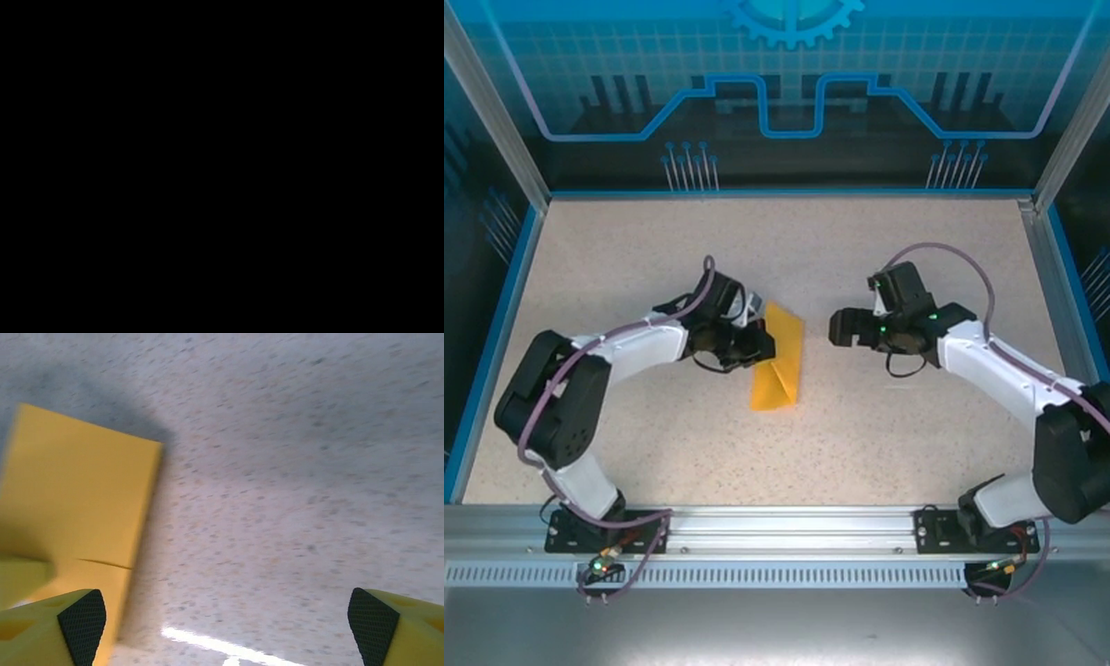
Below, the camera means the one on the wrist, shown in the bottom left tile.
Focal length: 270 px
What is the current distance between the fingertips and the paper seen at (77, 500)? Use cm. The paper seen at (77, 500) is 15.3 cm away.
